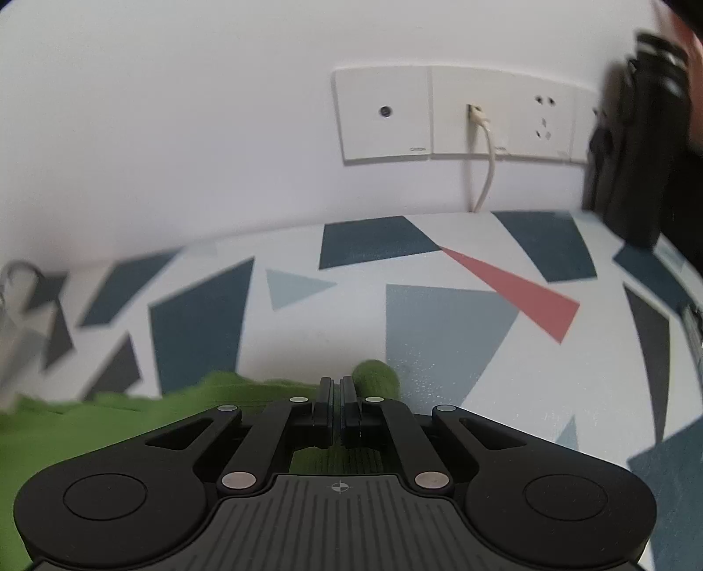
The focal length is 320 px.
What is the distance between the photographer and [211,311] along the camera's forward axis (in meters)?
0.256

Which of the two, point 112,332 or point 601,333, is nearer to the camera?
point 601,333

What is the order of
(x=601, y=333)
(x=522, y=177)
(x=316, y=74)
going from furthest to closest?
1. (x=522, y=177)
2. (x=316, y=74)
3. (x=601, y=333)

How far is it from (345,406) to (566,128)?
35.8 cm

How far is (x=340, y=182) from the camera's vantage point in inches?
12.06

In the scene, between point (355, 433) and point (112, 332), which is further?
point (112, 332)

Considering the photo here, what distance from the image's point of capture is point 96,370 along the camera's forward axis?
22.6 cm

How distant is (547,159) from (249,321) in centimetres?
34.2

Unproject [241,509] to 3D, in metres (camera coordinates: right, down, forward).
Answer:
(-0.017, 0.036, 0.049)

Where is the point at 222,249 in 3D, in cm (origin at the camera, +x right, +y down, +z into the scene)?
(-11.8, -5.9, 32.1)

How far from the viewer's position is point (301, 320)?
23.8cm

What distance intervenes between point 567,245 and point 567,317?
0.104 metres

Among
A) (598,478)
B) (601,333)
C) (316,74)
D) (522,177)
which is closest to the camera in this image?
(598,478)

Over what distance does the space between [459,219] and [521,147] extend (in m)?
0.106

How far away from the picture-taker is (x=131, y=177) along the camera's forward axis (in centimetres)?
27.9

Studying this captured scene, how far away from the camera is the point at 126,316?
26.8 cm

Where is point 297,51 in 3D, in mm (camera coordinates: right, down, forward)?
(-34, -215, 215)

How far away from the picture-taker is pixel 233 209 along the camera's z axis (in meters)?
0.319

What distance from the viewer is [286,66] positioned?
0.224 metres

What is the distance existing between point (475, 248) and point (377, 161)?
12.2cm

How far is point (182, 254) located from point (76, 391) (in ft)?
0.599

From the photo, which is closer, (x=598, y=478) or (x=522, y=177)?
(x=598, y=478)

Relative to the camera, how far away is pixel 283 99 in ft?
0.806
